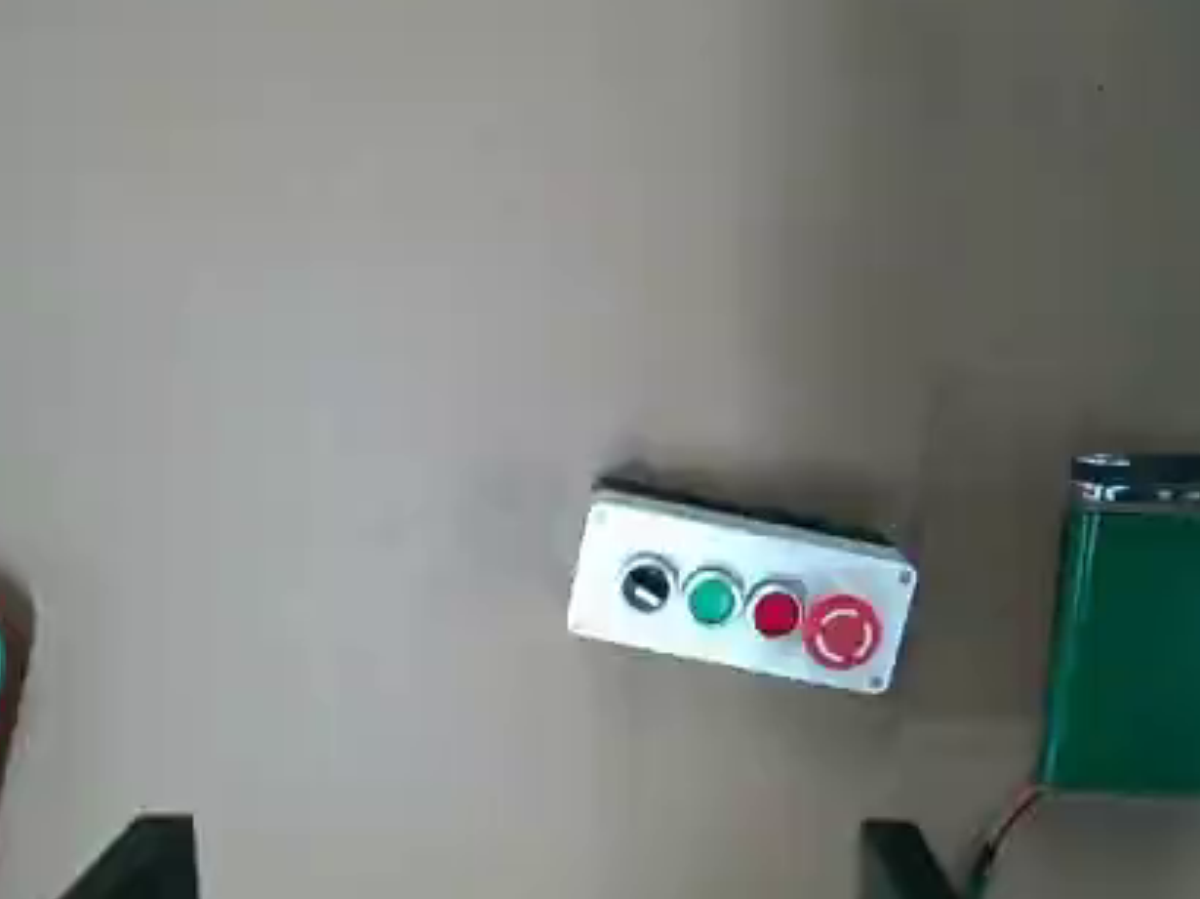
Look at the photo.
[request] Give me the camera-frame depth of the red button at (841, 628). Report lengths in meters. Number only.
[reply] 0.560
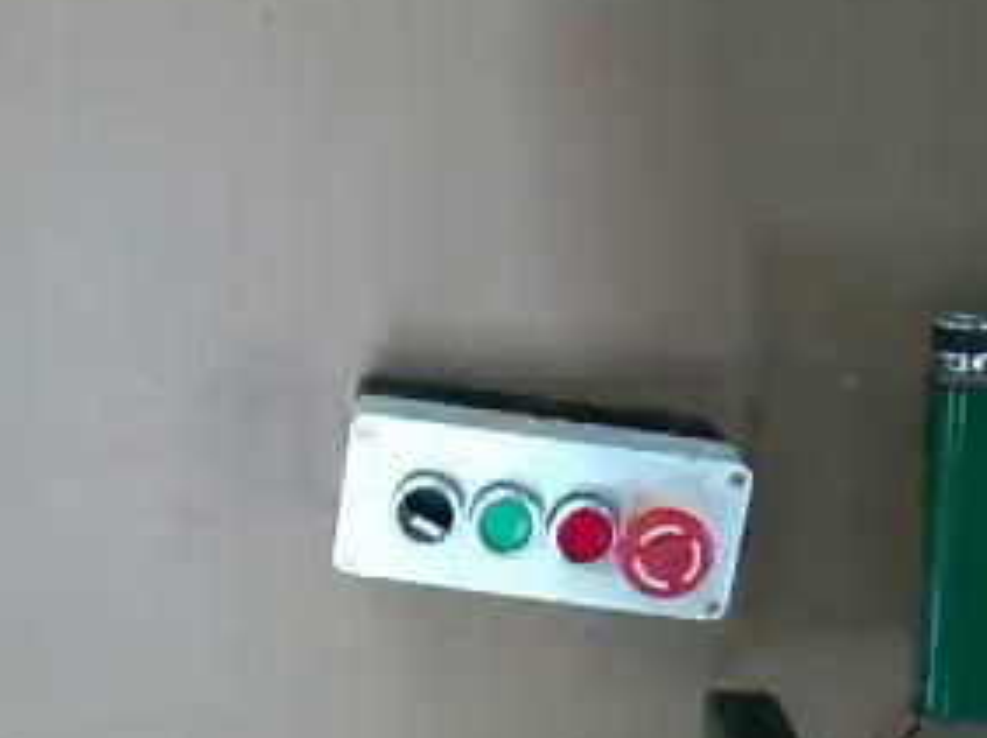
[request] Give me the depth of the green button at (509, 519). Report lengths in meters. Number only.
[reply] 0.563
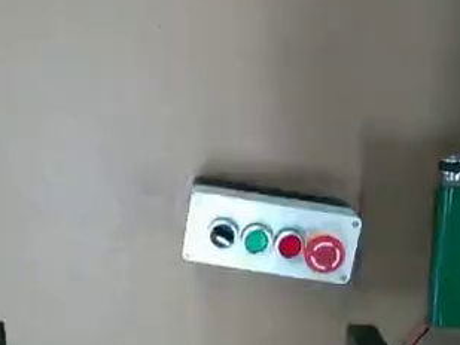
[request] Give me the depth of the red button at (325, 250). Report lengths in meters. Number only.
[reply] 0.552
